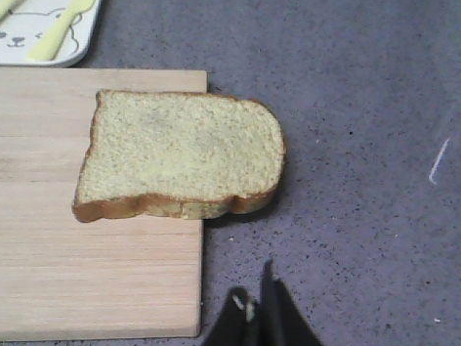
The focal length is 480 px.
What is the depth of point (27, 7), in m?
0.498
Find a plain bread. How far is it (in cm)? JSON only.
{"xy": [181, 153], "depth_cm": 34.1}
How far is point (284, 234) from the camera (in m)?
0.344
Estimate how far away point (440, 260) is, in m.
0.336
